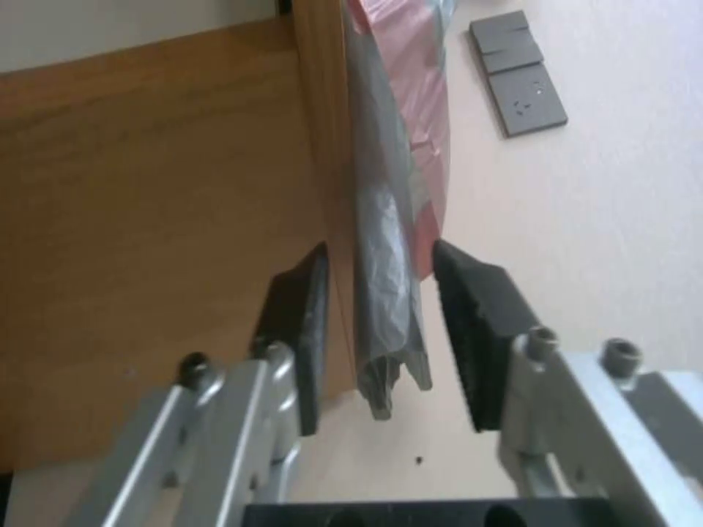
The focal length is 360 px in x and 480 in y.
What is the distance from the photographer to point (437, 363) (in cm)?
37.5

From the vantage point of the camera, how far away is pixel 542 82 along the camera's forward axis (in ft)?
1.697

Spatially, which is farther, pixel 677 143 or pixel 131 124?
pixel 677 143

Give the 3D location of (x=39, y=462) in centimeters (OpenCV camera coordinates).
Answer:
(-32.0, 15.6, 36.1)

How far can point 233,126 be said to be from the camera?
0.120 metres

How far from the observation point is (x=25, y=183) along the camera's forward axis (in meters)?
0.124

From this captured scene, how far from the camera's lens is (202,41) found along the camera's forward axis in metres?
0.110

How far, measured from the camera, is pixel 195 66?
10.6cm

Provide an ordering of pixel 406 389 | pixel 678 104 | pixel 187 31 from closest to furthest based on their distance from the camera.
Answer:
pixel 187 31 → pixel 406 389 → pixel 678 104

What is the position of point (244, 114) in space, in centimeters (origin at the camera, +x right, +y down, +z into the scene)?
(-3.6, -3.6, 11.7)

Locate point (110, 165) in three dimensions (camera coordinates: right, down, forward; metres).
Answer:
(-0.085, -0.025, 0.124)

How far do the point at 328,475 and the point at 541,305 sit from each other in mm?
265

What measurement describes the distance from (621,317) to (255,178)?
0.417m

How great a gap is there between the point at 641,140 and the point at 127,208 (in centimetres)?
59.9

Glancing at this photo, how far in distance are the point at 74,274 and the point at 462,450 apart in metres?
0.321

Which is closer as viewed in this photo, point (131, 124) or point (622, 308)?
point (131, 124)

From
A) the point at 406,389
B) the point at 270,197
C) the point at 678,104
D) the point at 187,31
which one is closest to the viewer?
the point at 187,31

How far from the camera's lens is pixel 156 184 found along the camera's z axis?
13.2 centimetres

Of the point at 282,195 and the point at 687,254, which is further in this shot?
the point at 687,254

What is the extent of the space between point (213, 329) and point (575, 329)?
36.4 cm

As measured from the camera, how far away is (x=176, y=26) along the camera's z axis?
109 millimetres

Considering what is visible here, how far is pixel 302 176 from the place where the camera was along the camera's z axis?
0.453 feet

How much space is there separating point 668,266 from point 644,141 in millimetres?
149
